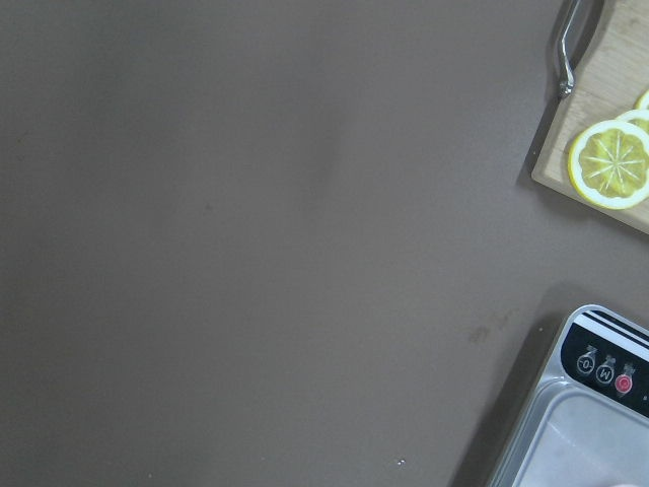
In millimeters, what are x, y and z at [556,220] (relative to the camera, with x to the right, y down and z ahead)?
(161, -18, 328)

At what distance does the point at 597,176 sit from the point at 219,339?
0.268 meters

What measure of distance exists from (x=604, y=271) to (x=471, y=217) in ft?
0.340

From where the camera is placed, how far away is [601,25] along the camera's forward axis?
1.059 feet

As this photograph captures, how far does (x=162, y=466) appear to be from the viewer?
0.979ft

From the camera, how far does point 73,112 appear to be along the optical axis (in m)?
0.301

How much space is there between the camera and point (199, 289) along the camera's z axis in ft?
0.999

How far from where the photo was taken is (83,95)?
30.2 centimetres

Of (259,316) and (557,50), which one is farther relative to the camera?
(557,50)

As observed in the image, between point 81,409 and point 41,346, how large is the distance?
0.154 feet

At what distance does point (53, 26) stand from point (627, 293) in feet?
1.399

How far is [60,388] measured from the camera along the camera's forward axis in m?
0.294

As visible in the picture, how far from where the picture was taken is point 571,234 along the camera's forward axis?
1.079 feet

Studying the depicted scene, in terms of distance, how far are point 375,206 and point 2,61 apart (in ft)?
0.843

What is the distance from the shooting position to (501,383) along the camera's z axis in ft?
1.052

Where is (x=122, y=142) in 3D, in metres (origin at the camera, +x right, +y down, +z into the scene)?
(-0.130, -0.067, 0.303)

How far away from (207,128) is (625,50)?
288 millimetres

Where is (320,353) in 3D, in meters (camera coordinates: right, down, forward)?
(-0.003, 0.071, 0.310)

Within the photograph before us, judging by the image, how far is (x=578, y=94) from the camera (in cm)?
31.5

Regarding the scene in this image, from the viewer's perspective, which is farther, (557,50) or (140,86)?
(557,50)
